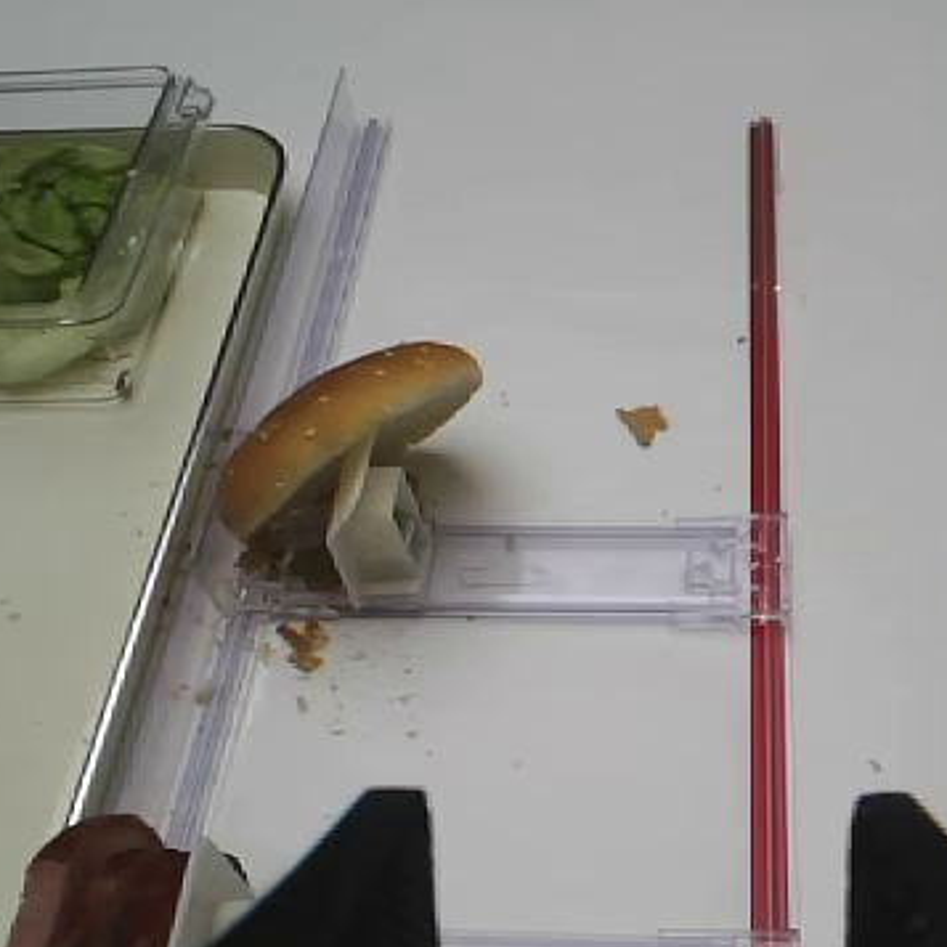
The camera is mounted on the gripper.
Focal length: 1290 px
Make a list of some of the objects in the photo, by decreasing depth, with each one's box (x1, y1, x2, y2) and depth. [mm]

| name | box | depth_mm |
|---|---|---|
| brown crumb | [615, 406, 671, 448] | 450 |
| brown crumb | [236, 546, 281, 578] | 420 |
| clear plastic rail | [220, 515, 788, 626] | 411 |
| brown crumb | [276, 621, 326, 674] | 403 |
| sesame bun | [218, 342, 483, 541] | 361 |

